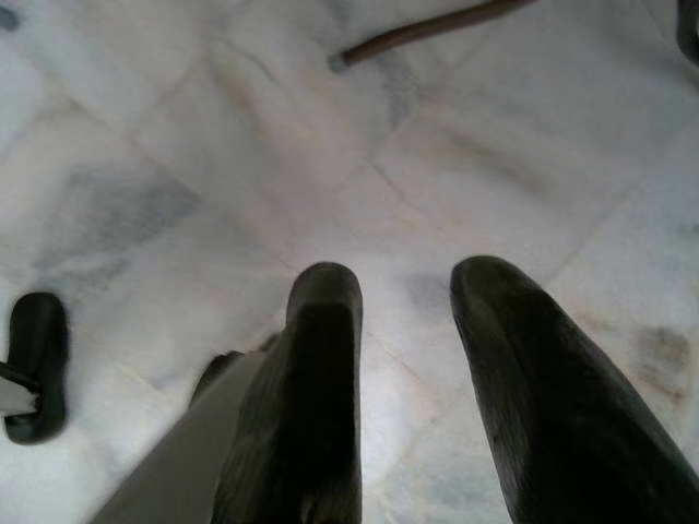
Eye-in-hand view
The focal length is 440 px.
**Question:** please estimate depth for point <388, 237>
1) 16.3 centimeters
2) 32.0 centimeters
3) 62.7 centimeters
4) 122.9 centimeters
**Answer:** 3)

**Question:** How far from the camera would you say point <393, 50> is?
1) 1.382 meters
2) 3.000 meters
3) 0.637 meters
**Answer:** 3)

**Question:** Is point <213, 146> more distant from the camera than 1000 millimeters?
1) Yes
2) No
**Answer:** 2)

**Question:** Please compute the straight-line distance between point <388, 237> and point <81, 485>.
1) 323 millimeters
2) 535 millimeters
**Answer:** 2)

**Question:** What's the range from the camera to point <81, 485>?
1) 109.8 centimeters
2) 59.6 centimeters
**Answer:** 2)

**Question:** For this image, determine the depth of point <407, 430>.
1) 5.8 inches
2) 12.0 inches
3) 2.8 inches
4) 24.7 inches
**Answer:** 4)

